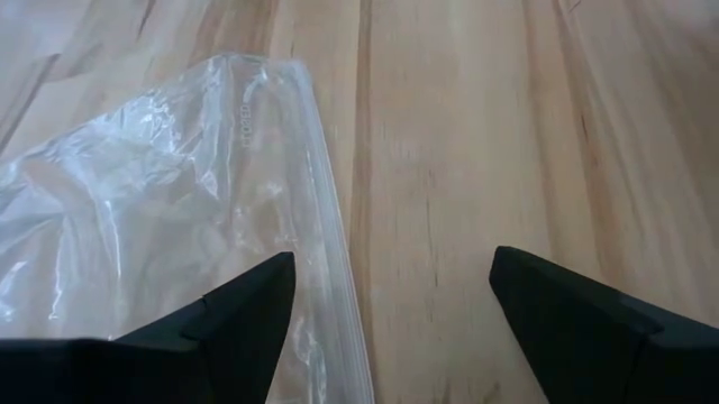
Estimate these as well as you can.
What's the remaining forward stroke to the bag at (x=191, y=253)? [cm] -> 2.5
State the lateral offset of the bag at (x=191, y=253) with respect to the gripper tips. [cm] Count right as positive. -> -7.4
